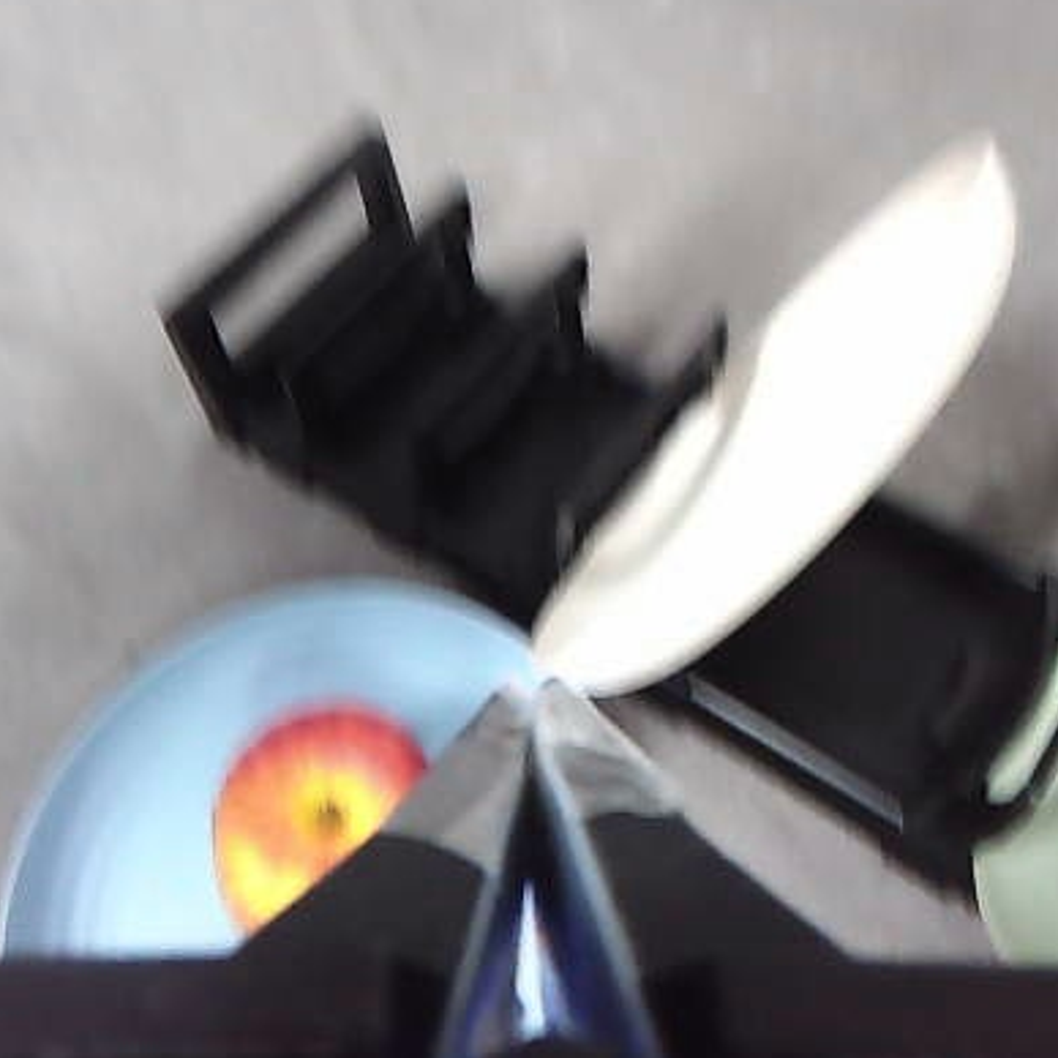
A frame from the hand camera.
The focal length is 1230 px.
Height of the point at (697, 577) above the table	14.5 cm
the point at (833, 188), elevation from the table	0.0 cm
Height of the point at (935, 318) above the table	18.3 cm
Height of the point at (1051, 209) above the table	0.0 cm
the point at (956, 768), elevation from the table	1.9 cm
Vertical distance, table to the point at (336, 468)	2.2 cm
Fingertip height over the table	27.7 cm
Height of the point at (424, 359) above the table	2.0 cm
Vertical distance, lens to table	40.3 cm
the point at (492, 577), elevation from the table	1.8 cm
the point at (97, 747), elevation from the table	2.2 cm
